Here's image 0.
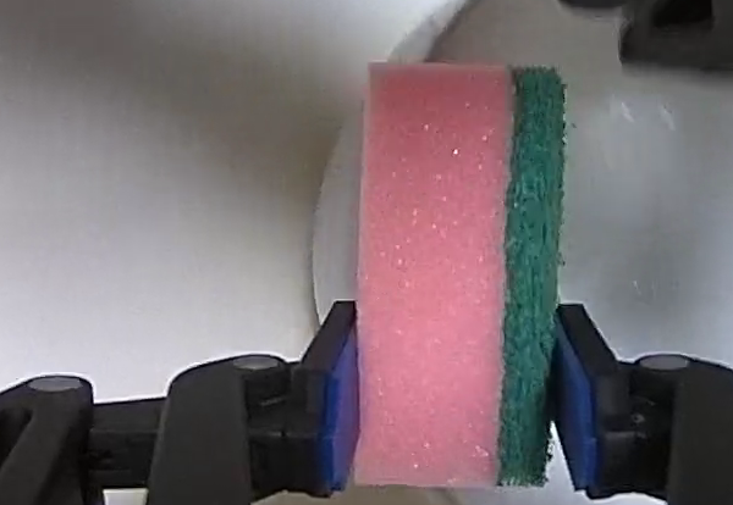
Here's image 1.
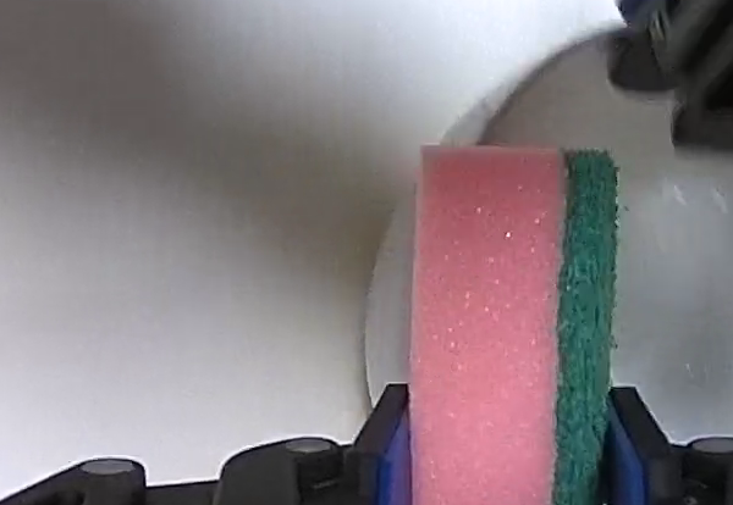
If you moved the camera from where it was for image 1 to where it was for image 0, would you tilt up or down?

Down.

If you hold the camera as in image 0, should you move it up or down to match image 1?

Up.

